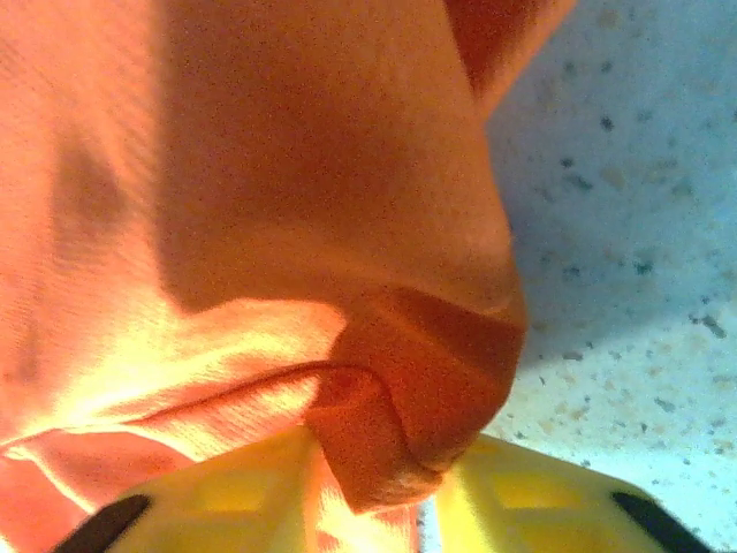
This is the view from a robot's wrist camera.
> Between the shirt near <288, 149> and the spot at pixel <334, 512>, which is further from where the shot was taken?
The spot at pixel <334, 512>
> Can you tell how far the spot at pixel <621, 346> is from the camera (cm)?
7.8 centimeters
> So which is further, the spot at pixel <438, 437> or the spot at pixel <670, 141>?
The spot at pixel <438, 437>
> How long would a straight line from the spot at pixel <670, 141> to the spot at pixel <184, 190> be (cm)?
7.6 centimeters
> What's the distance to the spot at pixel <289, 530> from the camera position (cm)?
6.4 centimeters
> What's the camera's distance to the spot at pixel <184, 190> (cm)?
7.9 centimeters
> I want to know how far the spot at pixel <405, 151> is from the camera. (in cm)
6.8 centimeters
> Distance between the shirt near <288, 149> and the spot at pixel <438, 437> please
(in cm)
5.6 centimeters
